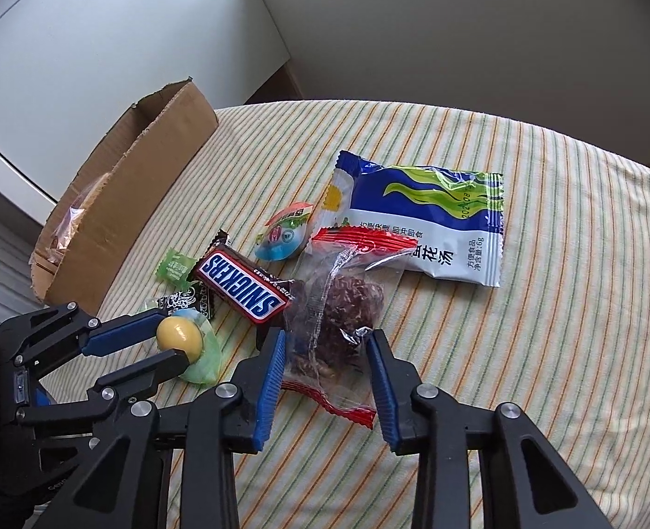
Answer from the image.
Guess how far the blue-white soup packet at [423, 224] is from the lens. Tell me briefly. The range from the camera to the blue-white soup packet at [423, 224] is 13.1 centimetres.
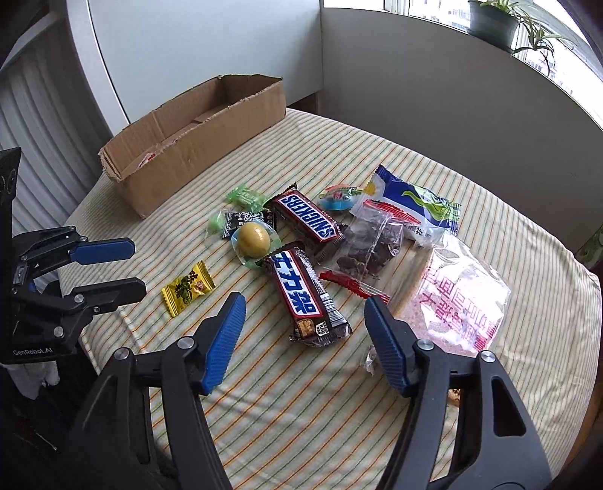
Guess how far the yellow ball candy at [254, 237] is from the lens. Tell me briefly. The range from the camera to the yellow ball candy at [254, 237] is 18.0 centimetres.
